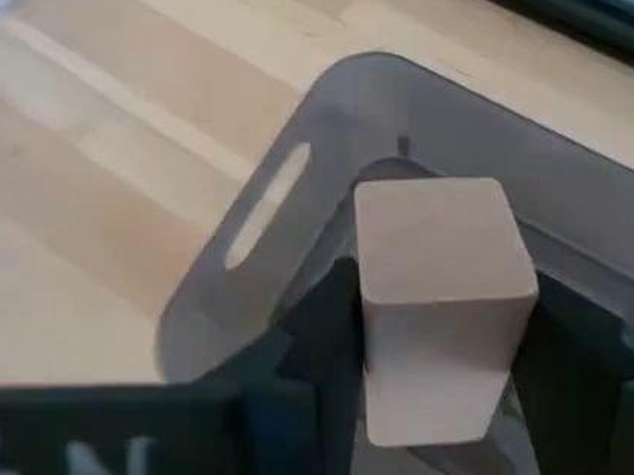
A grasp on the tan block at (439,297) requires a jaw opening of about 2.9 centimetres.
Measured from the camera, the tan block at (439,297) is 8.1 centimetres away.
